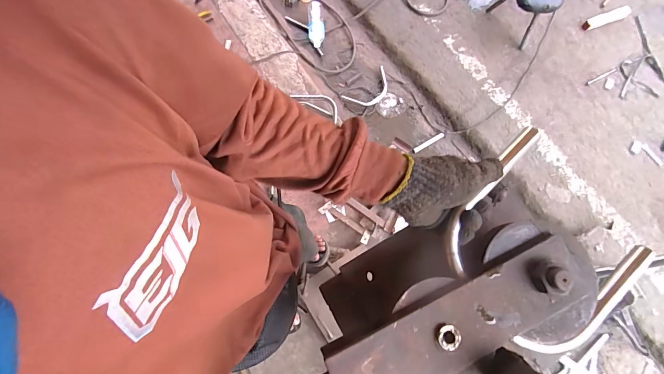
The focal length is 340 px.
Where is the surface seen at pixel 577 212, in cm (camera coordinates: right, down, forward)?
(105.6, 11.1, 145.8)

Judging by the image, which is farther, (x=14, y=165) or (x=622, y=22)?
(x=622, y=22)

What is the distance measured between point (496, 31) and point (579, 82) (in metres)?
0.455

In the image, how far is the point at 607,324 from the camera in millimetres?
1384

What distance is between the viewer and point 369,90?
5.536 ft

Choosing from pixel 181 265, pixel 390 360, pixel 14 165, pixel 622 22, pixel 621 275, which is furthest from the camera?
pixel 622 22

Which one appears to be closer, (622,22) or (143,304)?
(143,304)

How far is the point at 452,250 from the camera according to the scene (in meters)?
0.373

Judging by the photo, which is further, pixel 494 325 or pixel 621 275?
pixel 621 275

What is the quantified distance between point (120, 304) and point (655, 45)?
2.364 m

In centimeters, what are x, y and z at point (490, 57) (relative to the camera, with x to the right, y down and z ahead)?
(77.5, -63.0, 165.0)

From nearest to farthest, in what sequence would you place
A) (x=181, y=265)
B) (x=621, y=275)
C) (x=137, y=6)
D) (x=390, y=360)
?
1. (x=137, y=6)
2. (x=181, y=265)
3. (x=390, y=360)
4. (x=621, y=275)

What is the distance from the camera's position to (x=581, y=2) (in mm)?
1724

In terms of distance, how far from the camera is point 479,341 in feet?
1.119

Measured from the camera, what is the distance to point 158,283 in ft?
0.617

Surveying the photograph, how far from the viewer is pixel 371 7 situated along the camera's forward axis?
1.776 m

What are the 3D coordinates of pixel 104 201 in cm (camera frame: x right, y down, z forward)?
(-9.8, 0.6, 14.6)

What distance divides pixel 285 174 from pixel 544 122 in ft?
5.214

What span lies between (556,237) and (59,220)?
42.5 centimetres

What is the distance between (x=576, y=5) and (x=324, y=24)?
127.9cm

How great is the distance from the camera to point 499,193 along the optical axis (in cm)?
41.5

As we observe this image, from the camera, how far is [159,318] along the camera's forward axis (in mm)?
201

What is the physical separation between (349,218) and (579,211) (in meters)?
1.004
